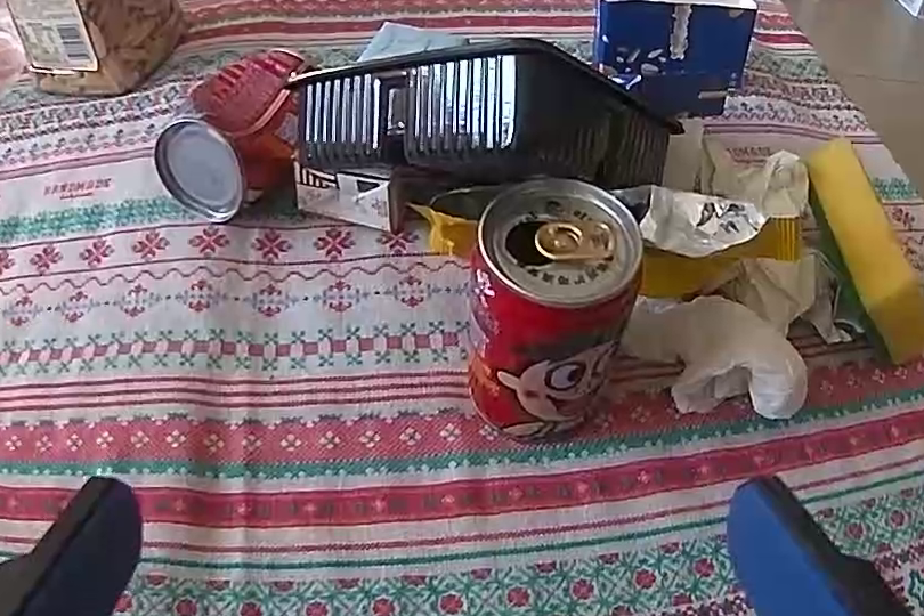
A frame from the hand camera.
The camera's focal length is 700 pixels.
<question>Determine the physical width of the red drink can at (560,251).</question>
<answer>4.6 cm</answer>
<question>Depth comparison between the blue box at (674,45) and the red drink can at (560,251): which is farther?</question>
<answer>the blue box</answer>
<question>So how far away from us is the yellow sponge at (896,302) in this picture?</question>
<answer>22.5 cm</answer>
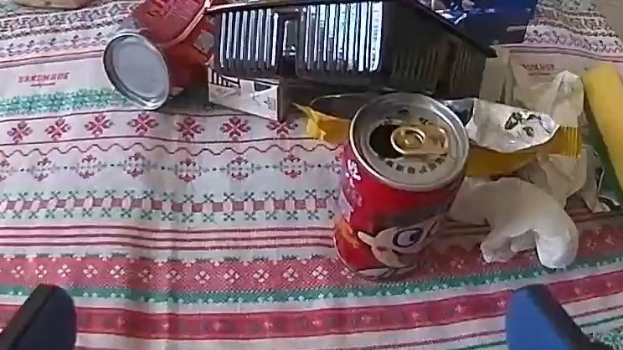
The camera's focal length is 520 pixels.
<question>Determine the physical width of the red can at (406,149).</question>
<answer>4.6 cm</answer>
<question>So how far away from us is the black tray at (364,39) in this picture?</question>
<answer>19.0 cm</answer>
